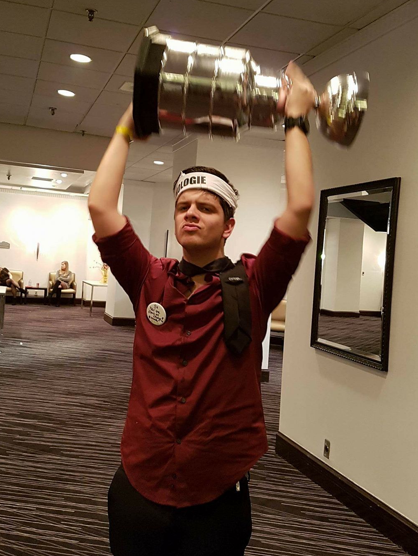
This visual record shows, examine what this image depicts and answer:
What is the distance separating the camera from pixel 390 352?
317 cm

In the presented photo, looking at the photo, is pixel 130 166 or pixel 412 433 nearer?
pixel 412 433

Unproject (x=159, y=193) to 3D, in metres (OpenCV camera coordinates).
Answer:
(-1.03, -1.74, 11.44)

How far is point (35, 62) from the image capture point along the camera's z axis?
15.6ft

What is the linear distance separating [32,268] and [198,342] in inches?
603

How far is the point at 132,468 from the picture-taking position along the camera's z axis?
53.2 inches

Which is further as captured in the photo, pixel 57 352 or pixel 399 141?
pixel 57 352

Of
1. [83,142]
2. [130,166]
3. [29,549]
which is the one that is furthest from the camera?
[130,166]

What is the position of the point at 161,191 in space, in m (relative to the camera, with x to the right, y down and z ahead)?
(-0.97, -1.79, 11.44)

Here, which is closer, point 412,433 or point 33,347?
point 412,433

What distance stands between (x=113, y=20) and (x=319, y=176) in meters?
1.78

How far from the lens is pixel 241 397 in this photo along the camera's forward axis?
1339mm

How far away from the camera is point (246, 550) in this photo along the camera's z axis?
2883 millimetres

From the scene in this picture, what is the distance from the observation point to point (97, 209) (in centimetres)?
134

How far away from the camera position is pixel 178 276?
4.76ft

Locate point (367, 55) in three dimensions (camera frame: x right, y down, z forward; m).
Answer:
(1.00, -1.42, 3.51)

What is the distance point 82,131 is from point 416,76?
534 centimetres

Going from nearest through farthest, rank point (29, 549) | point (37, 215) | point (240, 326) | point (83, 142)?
point (240, 326) → point (29, 549) → point (83, 142) → point (37, 215)

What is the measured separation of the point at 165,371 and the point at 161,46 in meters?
0.75

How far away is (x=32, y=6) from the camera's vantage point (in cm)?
363

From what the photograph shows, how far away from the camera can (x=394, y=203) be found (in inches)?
124

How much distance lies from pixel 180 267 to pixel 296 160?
0.42 metres

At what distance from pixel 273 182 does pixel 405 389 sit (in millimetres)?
4065
